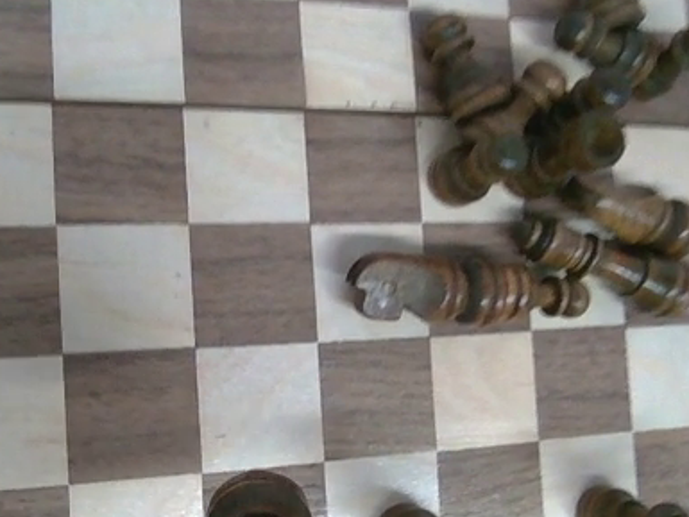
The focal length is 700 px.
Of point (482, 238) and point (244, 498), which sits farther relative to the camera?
point (482, 238)

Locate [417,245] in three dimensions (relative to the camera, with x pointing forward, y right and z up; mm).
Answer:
(187, 19, 3)

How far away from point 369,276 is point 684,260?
0.105 meters

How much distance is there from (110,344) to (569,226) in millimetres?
129

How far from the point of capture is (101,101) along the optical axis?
0.537 feet

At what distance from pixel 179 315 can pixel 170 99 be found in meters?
0.052

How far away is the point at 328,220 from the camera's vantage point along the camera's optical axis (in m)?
0.180

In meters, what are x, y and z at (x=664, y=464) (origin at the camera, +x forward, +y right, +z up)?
(0.206, 0.091, -0.059)

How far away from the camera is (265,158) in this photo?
0.578 ft

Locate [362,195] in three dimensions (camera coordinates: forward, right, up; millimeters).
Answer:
(184, 4, 16)

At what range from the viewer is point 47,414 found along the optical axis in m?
0.149

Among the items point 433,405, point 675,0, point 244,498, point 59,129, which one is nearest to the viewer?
point 244,498

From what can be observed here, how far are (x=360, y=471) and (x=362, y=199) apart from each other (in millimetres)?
69

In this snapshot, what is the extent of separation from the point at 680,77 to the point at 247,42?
13.2cm

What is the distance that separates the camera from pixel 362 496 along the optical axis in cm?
17.2

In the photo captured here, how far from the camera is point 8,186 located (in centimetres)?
15.3

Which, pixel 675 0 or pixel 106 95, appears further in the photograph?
pixel 675 0

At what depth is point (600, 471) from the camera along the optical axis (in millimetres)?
198

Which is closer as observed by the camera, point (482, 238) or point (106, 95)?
point (106, 95)

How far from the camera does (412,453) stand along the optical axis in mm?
179

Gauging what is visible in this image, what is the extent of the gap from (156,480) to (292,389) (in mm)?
39

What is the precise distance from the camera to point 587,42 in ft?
0.657

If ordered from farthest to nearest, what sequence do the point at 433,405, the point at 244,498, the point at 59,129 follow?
the point at 433,405, the point at 59,129, the point at 244,498
